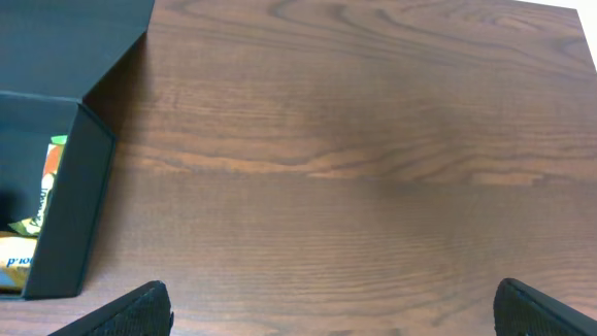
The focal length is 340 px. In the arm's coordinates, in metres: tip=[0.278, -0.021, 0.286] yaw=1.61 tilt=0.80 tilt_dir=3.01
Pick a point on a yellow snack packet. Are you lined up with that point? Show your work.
Yellow snack packet: pixel (17, 245)
Where the gripper would land, going straight down: (283, 308)
Error right in the image ≈ -0.262 m
Error up in the image ≈ 0.055 m
Image right, in the arm's axes = (cos(yaw), sin(yaw)) = (cos(1.61), sin(1.61)) = (-0.039, 0.999)
Image up, in the arm's axes = (-sin(yaw), cos(yaw)) = (-0.999, -0.039)
Move = error right · image right + error up · image up = -0.262 · (-0.039, 0.999) + 0.055 · (-0.999, -0.039) = (-0.045, -0.264) m
New position = tip + move = (0.278, -0.021) + (-0.045, -0.264) = (0.233, -0.285) m
Length of the move = √((-0.045)² + (-0.264)²) = 0.268 m
Lined up (within 0.02 m)? 0.268 ≥ 0.02, so no
